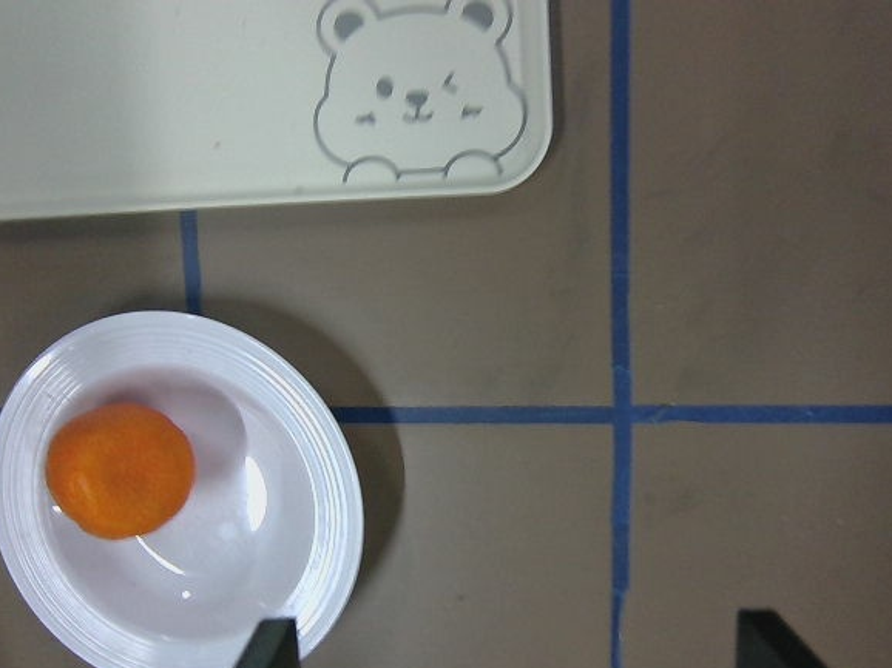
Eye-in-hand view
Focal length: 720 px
Q1. Which way does the orange at 119,463 have to go in the picture to reach the plate at 159,608? Up or down?
1: down
2: up
A1. 1: down

Q2. gripper needs to line up with the plate at 159,608. which way should it move sideways, left or right?
1: left
2: right
A2. 1: left

Q3. Is the orange at 119,463 left or right of the fingertips from this viewpoint?
1: left
2: right
A3. 1: left

